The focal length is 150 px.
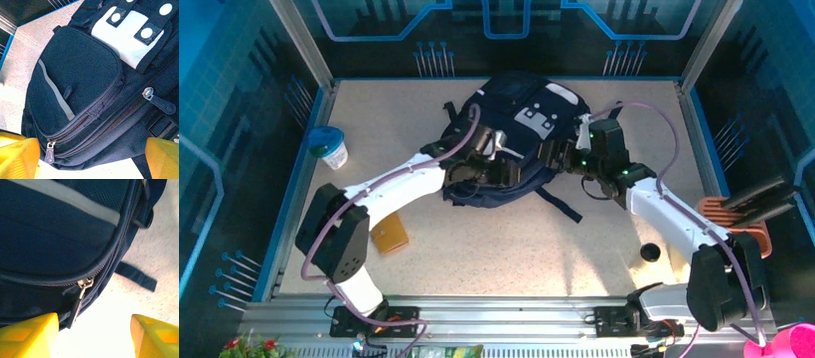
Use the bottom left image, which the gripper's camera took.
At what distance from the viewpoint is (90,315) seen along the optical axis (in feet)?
0.72

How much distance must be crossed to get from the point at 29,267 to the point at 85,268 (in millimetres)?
35

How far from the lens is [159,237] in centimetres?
29.3

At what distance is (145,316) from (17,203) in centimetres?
10.4

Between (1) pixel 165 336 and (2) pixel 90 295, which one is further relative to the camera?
(2) pixel 90 295

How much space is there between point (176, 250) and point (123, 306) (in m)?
0.18

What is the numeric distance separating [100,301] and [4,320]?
0.480 ft

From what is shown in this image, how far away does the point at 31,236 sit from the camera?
0.09 metres

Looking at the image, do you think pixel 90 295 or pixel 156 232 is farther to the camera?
pixel 156 232

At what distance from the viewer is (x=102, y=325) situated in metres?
0.23

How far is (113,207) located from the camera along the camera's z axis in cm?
10.5

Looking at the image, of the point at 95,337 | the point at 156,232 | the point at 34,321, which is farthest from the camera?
the point at 156,232

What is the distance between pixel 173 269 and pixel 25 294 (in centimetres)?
31.0

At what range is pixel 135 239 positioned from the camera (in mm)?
263

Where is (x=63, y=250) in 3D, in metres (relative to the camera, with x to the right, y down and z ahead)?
(-0.017, -0.012, 0.096)

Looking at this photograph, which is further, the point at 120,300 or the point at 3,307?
the point at 120,300

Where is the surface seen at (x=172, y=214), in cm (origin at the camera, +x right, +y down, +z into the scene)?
(18.3, -11.8, 31.3)

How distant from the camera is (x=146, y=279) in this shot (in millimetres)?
273

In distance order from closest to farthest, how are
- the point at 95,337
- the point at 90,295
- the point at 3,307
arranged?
the point at 3,307 → the point at 90,295 → the point at 95,337

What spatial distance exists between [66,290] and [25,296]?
28mm

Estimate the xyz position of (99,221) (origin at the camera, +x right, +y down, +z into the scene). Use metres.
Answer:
(0.007, -0.033, 0.102)

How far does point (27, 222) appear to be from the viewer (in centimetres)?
9.1

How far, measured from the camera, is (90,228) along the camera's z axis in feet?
0.33
